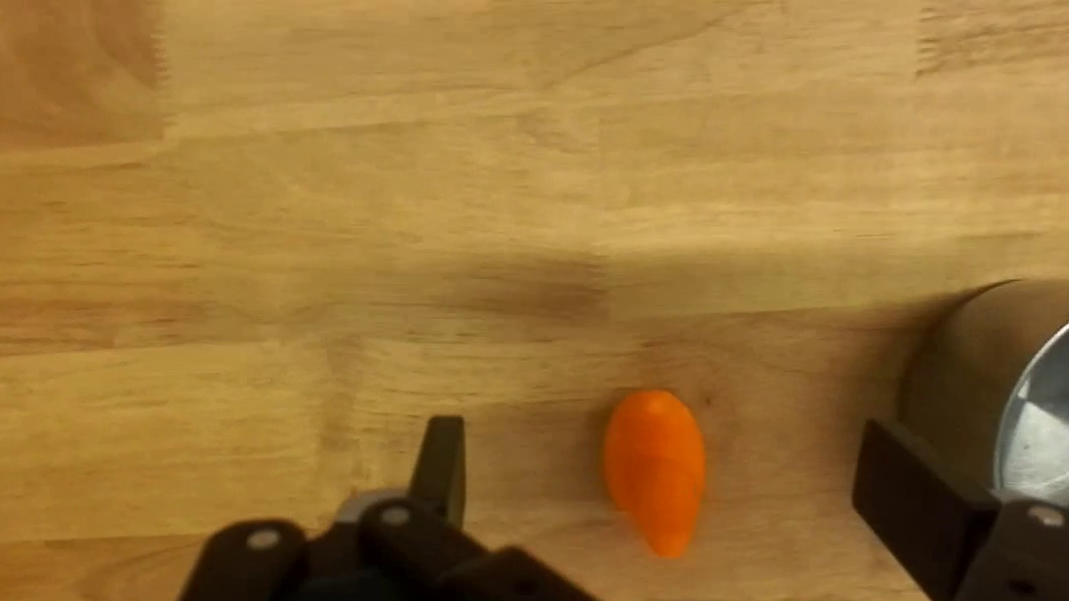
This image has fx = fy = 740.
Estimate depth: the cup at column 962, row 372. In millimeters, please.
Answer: about 231 mm
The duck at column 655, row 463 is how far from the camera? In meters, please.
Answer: about 0.256 m
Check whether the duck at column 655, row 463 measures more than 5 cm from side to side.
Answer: no
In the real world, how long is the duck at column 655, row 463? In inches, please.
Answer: about 2.3 in
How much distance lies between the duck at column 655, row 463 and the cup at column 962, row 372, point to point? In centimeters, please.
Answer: about 10.0 cm
